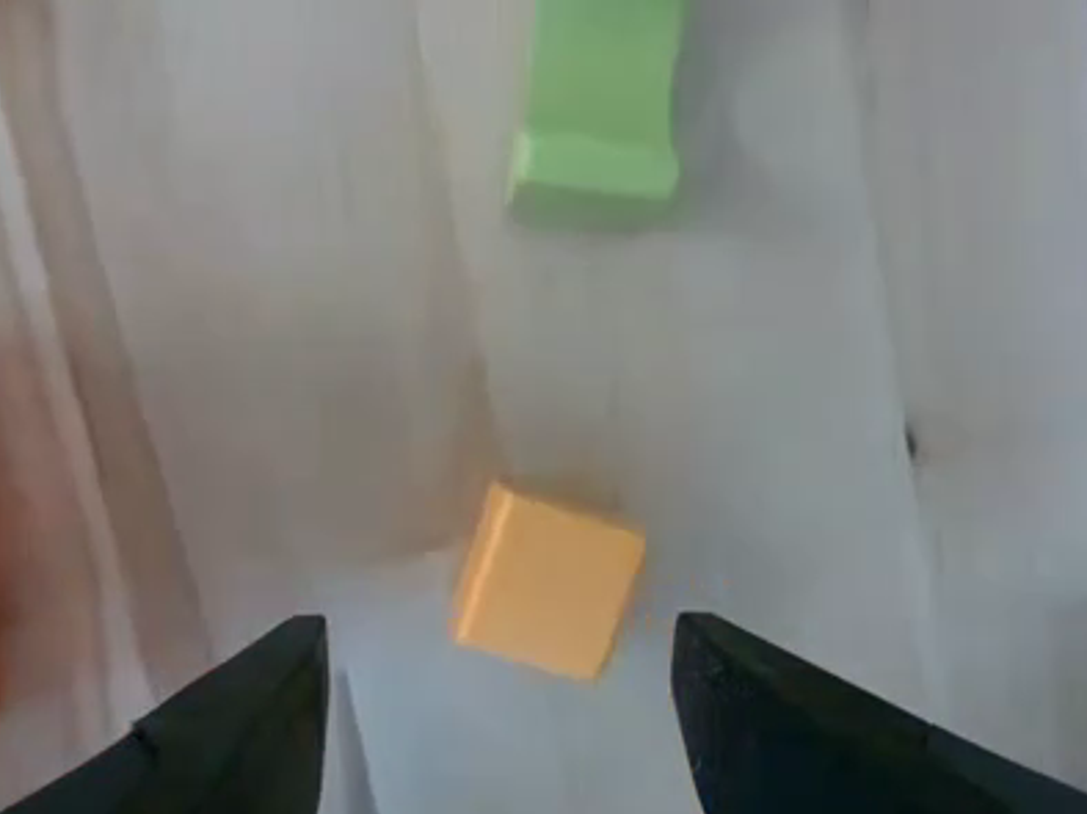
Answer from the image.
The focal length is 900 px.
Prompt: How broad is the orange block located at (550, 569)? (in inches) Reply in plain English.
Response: The orange block located at (550, 569): about 1.3 inches.

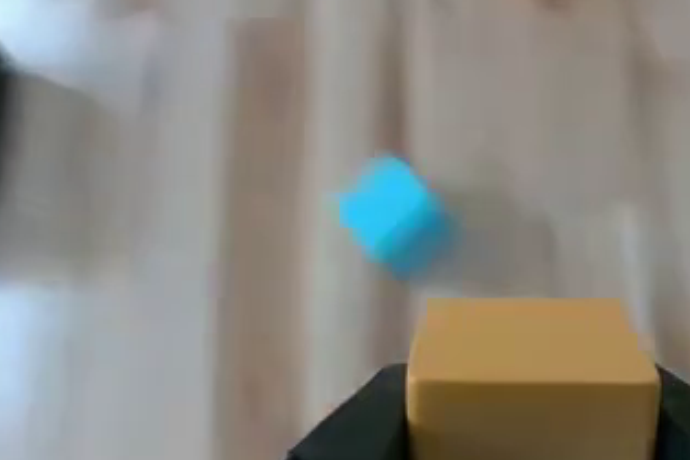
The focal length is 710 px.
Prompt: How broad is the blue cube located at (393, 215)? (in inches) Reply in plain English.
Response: The blue cube located at (393, 215): about 1.6 inches.

